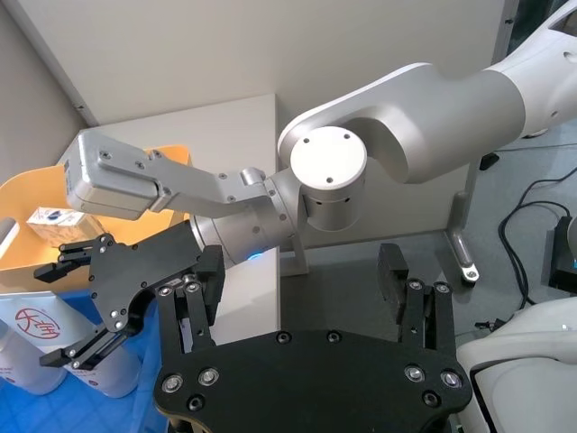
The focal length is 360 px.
From the camera, how far is the spot at (75, 103)? Tell me briefly.
It's 33.0 in away.

Report the depth value at the spot at (543, 247). Tell me briefly.
About 51.0 in.

How much distance separates the camera from the spot at (72, 191)? Tell me briefly.
It's about 7.0 in away.

